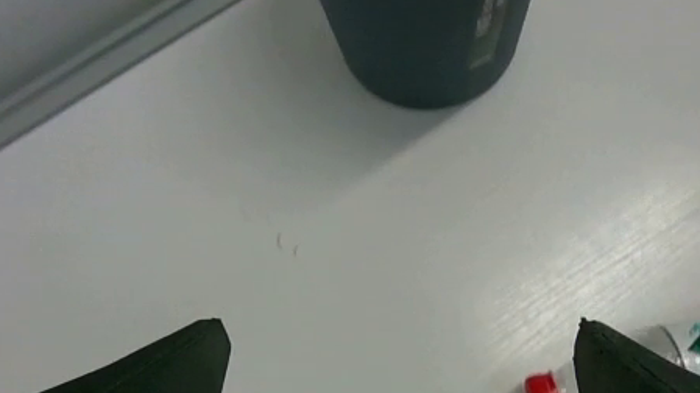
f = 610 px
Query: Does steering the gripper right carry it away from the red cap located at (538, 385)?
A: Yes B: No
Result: B
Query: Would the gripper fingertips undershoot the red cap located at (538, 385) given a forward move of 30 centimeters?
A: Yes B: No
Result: B
